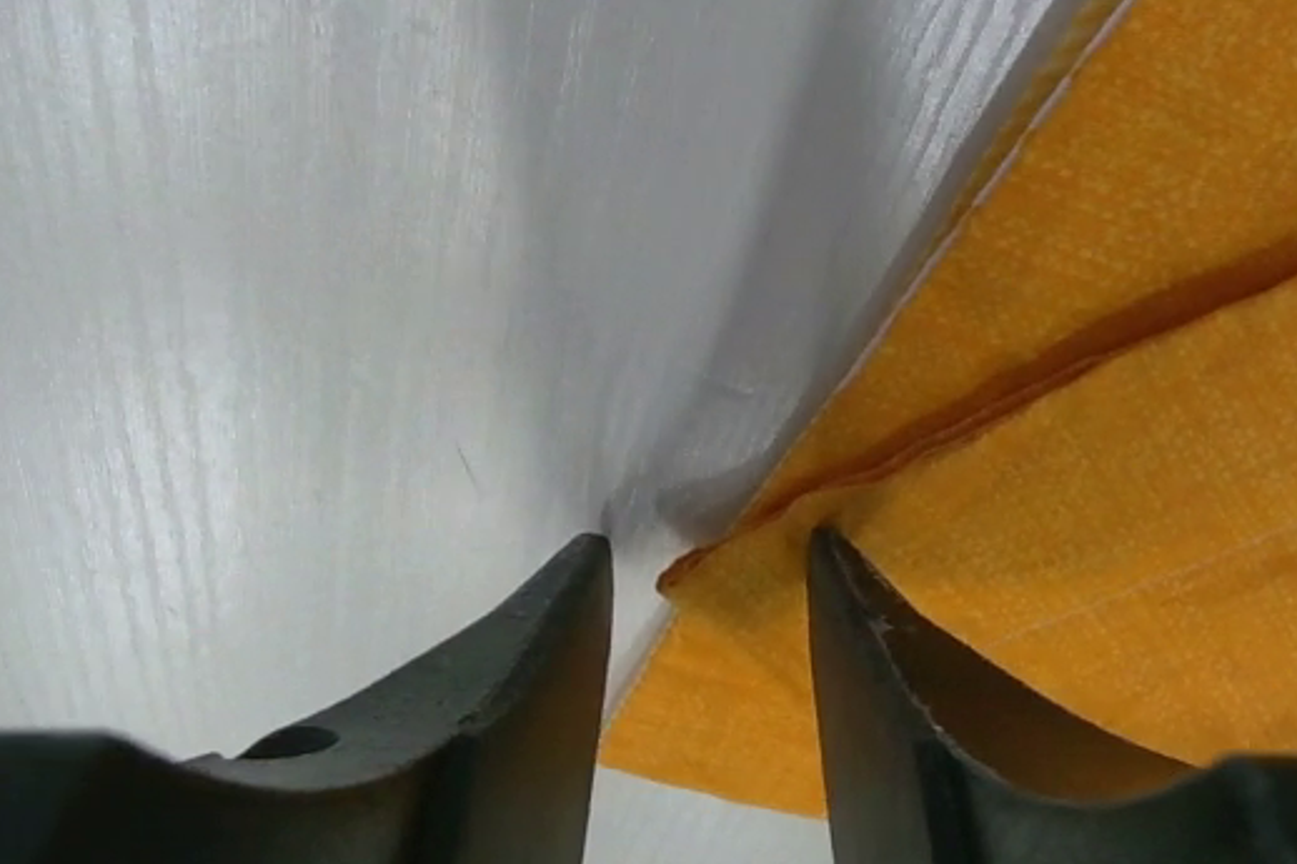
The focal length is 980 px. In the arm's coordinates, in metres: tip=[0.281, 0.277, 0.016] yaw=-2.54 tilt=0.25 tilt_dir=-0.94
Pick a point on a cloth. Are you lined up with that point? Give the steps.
Cloth: at (1233, 309)
Going straight down, the gripper lands at: (706, 549)
Error right in the picture ≈ 0.066 m
Error up in the picture ≈ 0.045 m
Picture right, in the arm's axes = (cos(yaw), sin(yaw)) = (cos(-2.54), sin(-2.54)) = (-0.824, -0.566)
Picture up, in the arm's axes = (-sin(yaw), cos(yaw)) = (0.566, -0.824)
Move = error right × picture right + error up × picture up = 0.066 × (-0.824, -0.566) + 0.045 × (0.566, -0.824) = (-0.029, -0.074) m
Target = tip + move = (0.281, 0.277) + (-0.029, -0.074) = (0.252, 0.203) m
Length of the move = √((-0.029)² + (-0.074)²) = 0.079 m
Lined up (within 0.02 m)? 0.079 ≥ 0.02, so no
